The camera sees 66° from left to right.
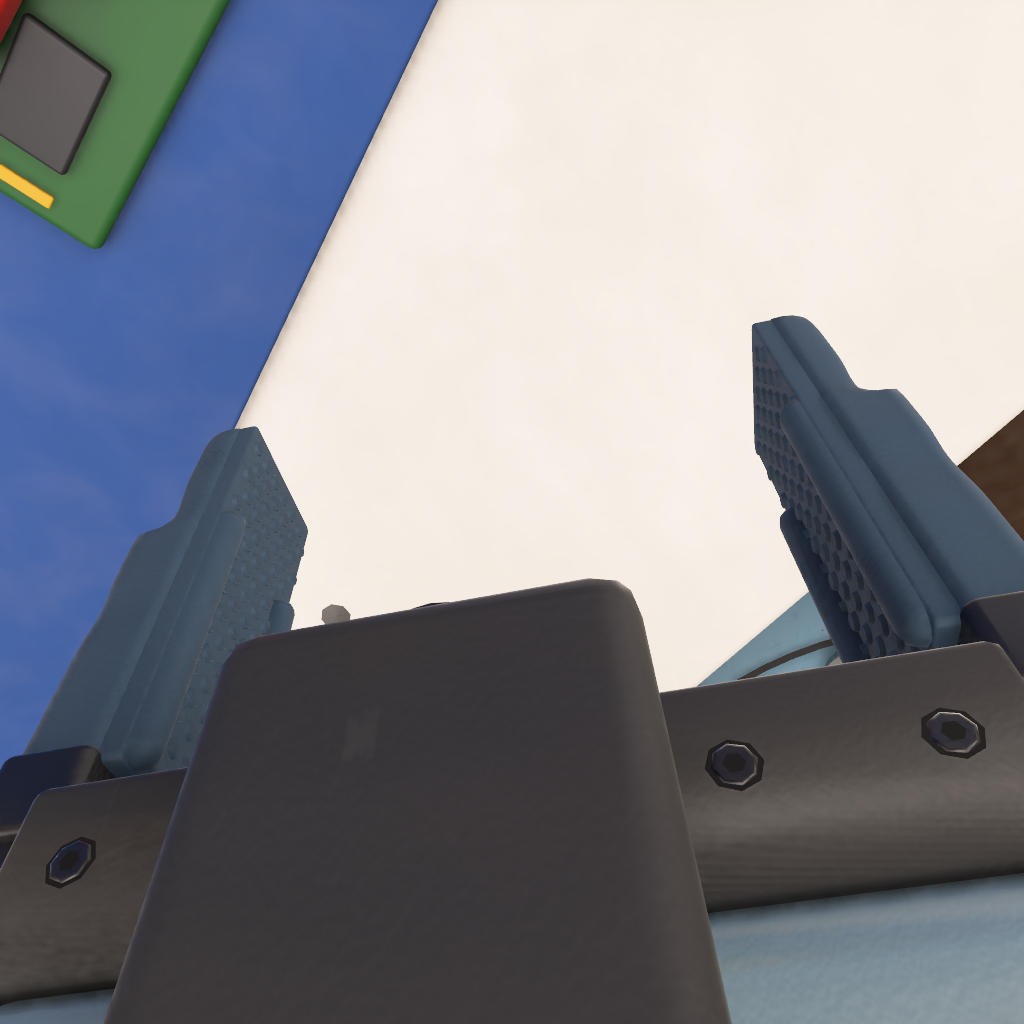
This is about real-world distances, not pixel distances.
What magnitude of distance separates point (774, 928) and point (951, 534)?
0.057m

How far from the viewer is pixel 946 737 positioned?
2.53 inches

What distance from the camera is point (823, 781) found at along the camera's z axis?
0.209ft

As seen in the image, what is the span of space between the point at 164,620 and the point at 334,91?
0.893 feet

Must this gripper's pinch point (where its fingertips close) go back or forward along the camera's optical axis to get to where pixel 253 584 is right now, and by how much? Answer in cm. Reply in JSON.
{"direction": "back", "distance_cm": 1.9}

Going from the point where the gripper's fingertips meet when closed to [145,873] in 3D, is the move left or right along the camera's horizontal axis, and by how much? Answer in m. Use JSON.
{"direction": "left", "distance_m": 0.033}

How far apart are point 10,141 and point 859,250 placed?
365mm

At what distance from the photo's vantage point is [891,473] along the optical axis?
10.4cm

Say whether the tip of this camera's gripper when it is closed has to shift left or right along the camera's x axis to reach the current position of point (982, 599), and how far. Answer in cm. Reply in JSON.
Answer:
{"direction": "right", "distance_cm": 5.0}

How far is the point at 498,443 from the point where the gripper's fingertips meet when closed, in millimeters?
277

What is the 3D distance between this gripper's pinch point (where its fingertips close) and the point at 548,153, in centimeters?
22.9

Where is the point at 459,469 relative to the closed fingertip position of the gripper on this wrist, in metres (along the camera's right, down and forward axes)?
(-0.029, -0.009, 0.286)

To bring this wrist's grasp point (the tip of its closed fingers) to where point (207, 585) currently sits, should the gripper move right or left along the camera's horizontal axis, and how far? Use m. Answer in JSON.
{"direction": "left", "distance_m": 0.046}

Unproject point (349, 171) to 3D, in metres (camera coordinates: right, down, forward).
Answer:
(-0.069, -0.144, 0.333)

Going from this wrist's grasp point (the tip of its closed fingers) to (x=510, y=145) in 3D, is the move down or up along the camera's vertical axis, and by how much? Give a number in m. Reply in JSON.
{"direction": "up", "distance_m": 0.141}

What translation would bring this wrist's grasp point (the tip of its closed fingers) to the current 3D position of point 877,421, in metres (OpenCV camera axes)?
(0.052, 0.002, -0.045)

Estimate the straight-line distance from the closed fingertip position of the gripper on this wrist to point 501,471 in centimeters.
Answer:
28.8

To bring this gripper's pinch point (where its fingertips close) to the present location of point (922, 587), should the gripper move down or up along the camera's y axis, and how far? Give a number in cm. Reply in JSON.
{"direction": "down", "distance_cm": 2.4}

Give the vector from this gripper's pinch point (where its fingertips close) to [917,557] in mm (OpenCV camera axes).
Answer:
(48, 21, -65)

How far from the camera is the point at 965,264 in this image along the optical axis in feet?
1.233
